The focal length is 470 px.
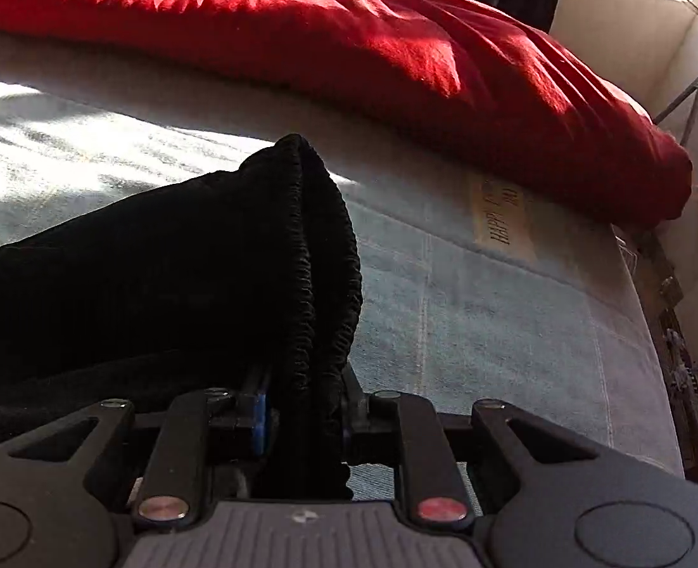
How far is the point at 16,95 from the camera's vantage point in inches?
14.99

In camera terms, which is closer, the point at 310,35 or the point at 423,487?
the point at 423,487

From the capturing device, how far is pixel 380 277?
0.374 meters

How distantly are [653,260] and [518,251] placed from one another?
167.7cm

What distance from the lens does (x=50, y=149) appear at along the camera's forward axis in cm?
34.5

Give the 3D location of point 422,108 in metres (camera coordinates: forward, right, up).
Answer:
(0.494, 0.084, 0.193)

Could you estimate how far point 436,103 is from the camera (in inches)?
19.29

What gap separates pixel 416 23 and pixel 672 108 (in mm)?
1885

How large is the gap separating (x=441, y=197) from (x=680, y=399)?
111.1 cm

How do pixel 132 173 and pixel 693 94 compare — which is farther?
pixel 693 94

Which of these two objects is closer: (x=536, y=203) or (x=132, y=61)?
(x=132, y=61)

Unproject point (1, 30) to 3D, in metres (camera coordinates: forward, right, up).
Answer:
(0.453, -0.478, 0.354)

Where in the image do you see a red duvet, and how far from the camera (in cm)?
(256, 17), 44.9 cm

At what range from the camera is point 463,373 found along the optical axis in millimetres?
341

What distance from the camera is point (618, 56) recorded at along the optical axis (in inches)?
73.17

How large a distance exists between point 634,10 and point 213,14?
2.233 m

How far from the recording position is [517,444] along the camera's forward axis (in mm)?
77

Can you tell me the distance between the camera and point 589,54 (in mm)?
1882
